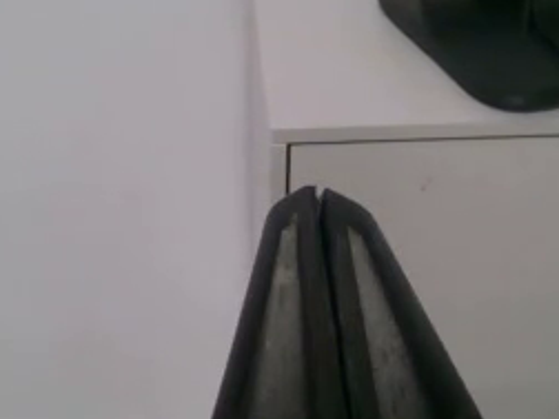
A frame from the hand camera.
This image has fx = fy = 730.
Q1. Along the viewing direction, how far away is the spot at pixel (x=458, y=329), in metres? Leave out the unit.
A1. 0.448

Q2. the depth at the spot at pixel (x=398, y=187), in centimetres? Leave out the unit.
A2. 37.5

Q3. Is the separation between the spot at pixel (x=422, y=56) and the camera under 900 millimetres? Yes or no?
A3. Yes.

